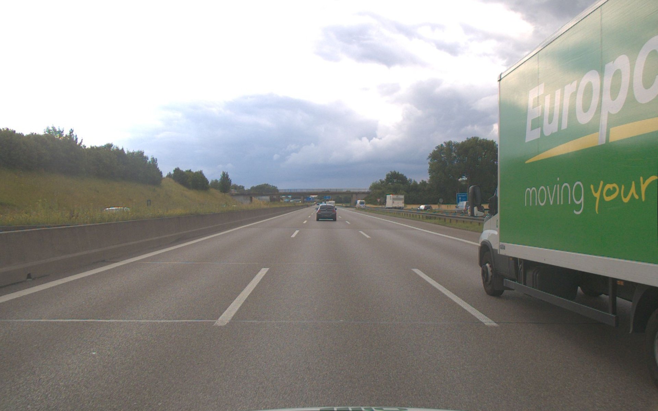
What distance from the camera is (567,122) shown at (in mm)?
5975

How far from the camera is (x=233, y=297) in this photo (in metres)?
8.81

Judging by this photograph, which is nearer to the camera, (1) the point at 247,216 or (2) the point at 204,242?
(2) the point at 204,242

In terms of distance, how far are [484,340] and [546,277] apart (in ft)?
5.40

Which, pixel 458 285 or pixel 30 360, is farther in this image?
pixel 458 285

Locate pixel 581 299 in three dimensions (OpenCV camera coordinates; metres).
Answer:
(2.80, 1.05, 6.28)

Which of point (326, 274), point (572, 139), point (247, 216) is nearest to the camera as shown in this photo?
point (572, 139)

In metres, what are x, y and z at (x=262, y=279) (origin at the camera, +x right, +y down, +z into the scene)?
(-1.44, 1.47, 11.03)

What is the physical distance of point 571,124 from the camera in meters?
5.84

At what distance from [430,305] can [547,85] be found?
352 centimetres

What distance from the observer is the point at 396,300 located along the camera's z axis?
8831 mm

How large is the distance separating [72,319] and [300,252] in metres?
9.94

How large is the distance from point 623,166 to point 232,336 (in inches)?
171

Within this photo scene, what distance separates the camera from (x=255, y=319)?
7271 mm

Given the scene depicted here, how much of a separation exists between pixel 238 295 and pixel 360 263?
17.6ft

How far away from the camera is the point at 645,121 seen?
4.59 metres

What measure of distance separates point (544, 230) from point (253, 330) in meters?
3.64

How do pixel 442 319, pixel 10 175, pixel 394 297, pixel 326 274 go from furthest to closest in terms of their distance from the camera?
pixel 10 175 > pixel 326 274 > pixel 394 297 > pixel 442 319

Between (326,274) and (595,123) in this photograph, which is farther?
(326,274)

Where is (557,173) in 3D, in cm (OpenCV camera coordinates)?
(250, -31, 621)

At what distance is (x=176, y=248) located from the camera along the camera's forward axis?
18.3 meters

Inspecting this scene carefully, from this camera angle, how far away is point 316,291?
377 inches

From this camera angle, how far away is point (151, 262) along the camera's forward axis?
1411cm
